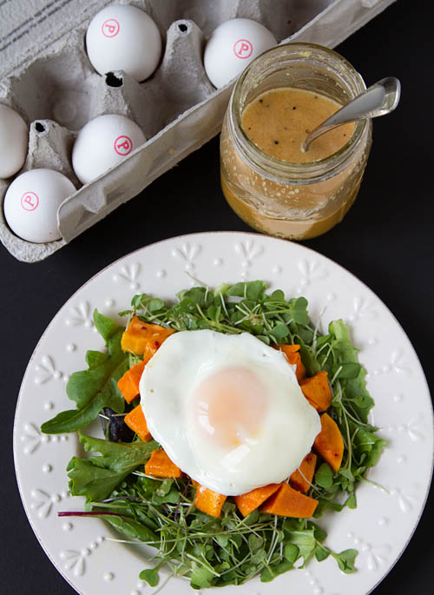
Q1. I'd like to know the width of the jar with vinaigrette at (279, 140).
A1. 8.7 cm

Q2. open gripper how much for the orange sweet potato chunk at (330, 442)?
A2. 1.8 cm

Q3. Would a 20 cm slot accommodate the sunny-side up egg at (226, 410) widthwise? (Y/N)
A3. Y

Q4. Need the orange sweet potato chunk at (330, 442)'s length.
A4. 3.5 cm

